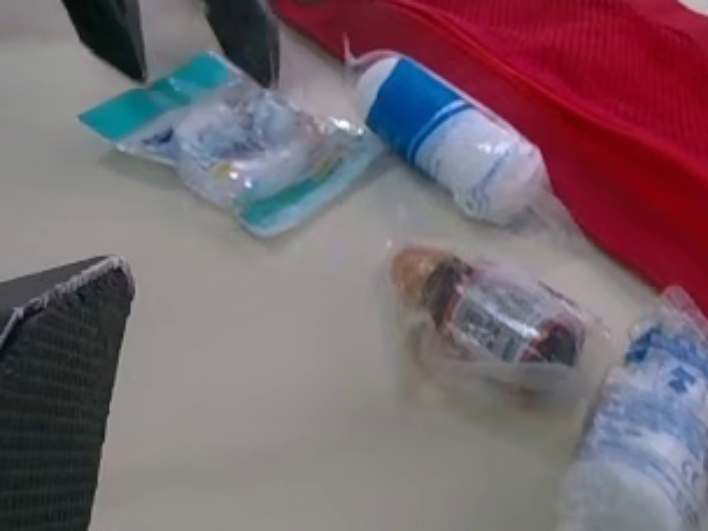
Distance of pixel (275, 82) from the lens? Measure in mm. 400 mm.
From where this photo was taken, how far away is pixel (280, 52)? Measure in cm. 42.8 cm.
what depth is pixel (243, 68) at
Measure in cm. 39.6 cm.
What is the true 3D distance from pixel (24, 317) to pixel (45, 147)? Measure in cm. 29.8 cm.
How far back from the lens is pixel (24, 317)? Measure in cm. 7.7 cm.
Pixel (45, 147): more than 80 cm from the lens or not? No.
